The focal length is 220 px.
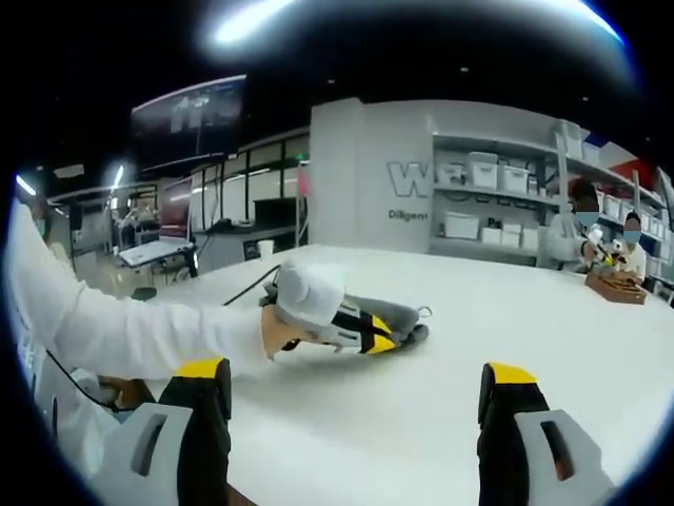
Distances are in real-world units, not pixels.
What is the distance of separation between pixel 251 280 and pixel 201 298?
0.648 ft

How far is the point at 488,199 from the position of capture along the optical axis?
2289 millimetres

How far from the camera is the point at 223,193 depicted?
14.565ft

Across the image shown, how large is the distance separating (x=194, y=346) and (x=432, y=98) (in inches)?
128.24

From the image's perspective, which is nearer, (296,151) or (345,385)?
(345,385)

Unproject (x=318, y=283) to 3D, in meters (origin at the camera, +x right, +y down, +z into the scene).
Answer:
(-0.032, 0.022, 0.229)

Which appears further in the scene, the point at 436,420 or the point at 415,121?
the point at 415,121

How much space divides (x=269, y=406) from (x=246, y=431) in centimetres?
5.0

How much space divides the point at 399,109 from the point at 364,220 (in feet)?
5.442

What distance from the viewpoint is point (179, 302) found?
0.488 metres

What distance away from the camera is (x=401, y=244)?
2.859 meters

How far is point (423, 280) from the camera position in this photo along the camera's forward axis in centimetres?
73.2

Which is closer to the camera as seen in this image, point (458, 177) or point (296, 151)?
point (458, 177)

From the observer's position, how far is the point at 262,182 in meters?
3.984

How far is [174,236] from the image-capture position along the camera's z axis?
662 mm

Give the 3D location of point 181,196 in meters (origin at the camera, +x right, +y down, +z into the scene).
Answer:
(-0.624, -0.244, 0.630)

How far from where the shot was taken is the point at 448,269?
0.875 metres

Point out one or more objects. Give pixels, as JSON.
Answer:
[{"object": "white sleeve", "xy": [127, 333]}]
